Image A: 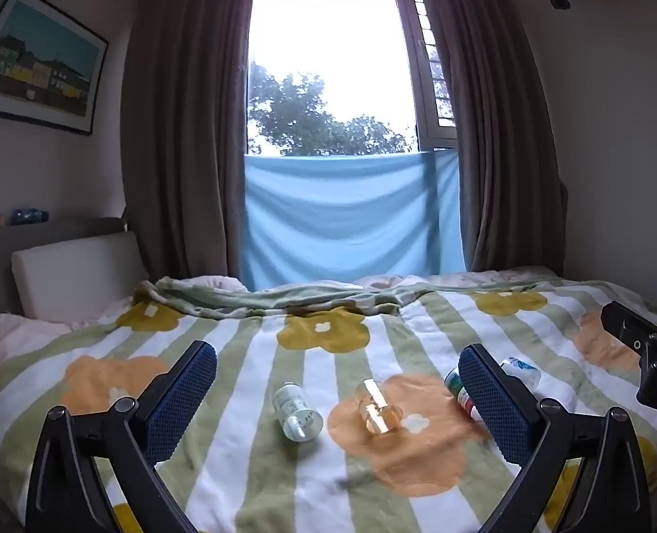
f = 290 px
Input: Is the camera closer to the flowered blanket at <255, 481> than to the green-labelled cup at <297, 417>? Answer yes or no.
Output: Yes
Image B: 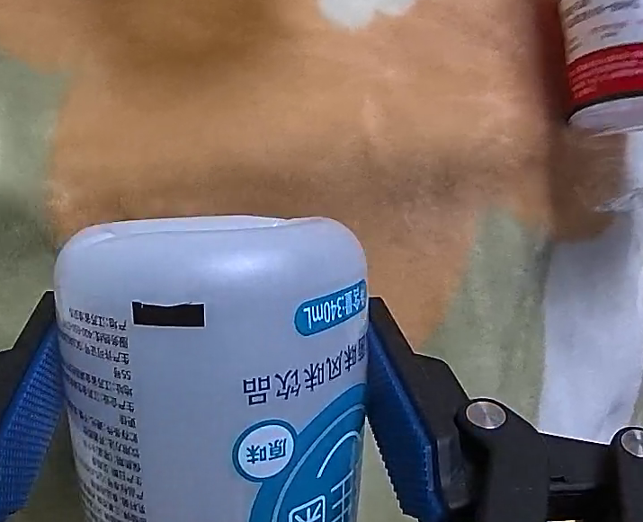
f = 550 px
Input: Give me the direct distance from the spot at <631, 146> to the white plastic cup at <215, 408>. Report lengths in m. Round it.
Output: Close to 0.19 meters.
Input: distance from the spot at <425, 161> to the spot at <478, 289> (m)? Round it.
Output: It comes to 0.04 meters.
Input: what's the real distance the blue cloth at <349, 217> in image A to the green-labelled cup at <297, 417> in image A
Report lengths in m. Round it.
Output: The distance is about 1.06 meters.
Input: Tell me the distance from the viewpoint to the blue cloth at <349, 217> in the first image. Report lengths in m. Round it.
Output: It's about 1.33 meters away.
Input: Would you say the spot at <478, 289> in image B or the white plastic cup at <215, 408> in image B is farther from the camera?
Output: The spot at <478, 289> in image B is deeper.
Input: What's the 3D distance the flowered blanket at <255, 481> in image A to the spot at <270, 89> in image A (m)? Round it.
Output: ~1.51 meters
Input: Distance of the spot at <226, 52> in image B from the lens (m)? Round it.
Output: That's 0.13 meters.
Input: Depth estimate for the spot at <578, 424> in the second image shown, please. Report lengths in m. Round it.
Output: Somewhere near 0.19 meters.
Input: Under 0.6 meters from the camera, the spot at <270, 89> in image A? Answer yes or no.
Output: No
